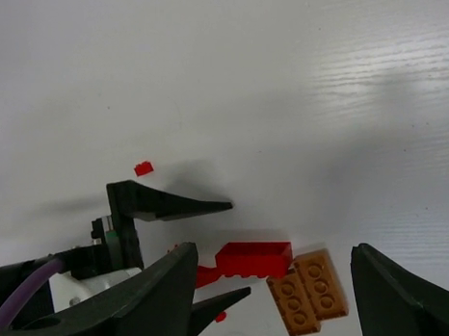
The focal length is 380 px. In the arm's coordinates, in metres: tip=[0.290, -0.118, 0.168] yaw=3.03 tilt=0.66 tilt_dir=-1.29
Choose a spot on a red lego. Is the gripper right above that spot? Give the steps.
Red lego: at (240, 258)
Going straight down, the gripper lands at: (338, 167)
Error right in the image ≈ -0.081 m
Error up in the image ≈ -0.080 m
Image right, in the arm's axes = (cos(yaw), sin(yaw)) = (cos(3.03), sin(3.03)) = (-0.994, 0.111)
Image up, in the arm's axes = (-sin(yaw), cos(yaw)) = (-0.111, -0.994)
Move = error right · image right + error up · image up = -0.081 · (-0.994, 0.111) + (-0.080) · (-0.111, -0.994) = (0.089, 0.071) m
Goal = tip + move = (0.290, -0.118) + (0.089, 0.071) = (0.379, -0.047) m
Distance to move = √(0.089² + 0.071²) = 0.114 m
Lined up (within 0.02 m)? 0.114 ≥ 0.02, so no
